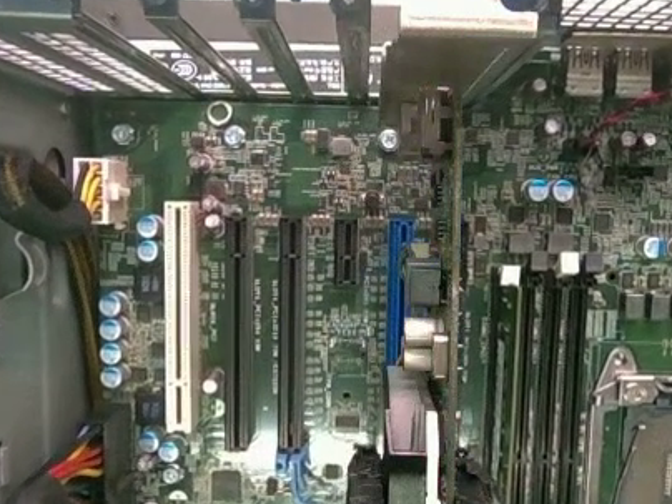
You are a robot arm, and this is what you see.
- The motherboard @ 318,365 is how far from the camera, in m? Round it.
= 0.25
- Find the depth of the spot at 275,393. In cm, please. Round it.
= 25
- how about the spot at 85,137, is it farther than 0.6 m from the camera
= Nope.
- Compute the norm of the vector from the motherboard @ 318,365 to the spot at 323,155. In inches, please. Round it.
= 3
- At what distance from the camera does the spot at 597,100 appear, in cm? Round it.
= 24
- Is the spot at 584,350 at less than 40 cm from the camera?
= Yep.
